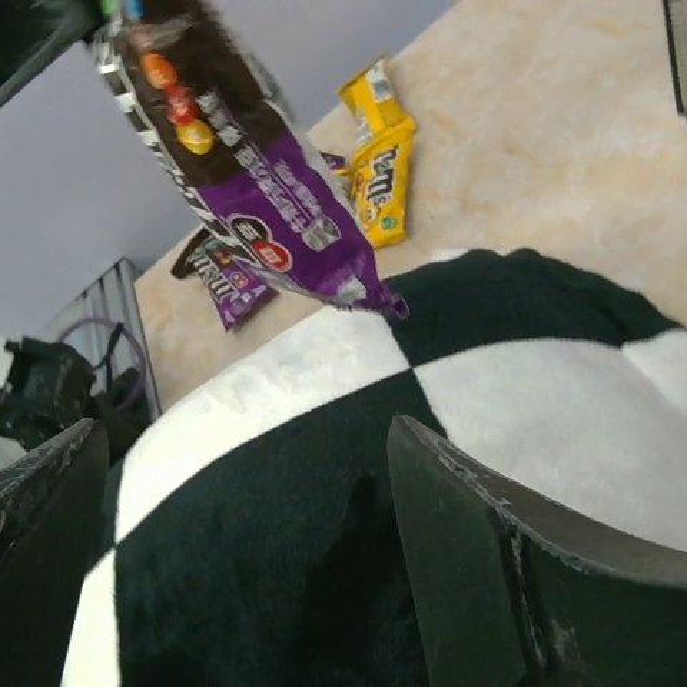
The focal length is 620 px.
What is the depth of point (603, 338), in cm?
28.5
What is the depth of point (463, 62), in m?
0.605
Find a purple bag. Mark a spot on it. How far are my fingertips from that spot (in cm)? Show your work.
Where the fingertips would meet: pixel (247, 433), depth ~ 14.9 cm
Purple bag: pixel (252, 178), depth ~ 14.3 cm
Forward = object depth - fingertip depth = 14.3 - 14.9 = -0.6 cm
Right of the fingertips ~ 0.1 cm
Down from the fingertips ~ -6.0 cm
Straight-line distance = sqrt(forward**2 + right**2 + down**2) = sqrt((-0.6)**2 + 0.1**2 + (-6.0)**2) = 6.0 cm
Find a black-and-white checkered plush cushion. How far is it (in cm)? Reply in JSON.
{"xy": [244, 593], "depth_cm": 22.2}
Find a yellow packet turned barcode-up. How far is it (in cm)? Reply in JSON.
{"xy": [387, 128], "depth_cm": 59.4}
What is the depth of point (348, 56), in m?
0.725
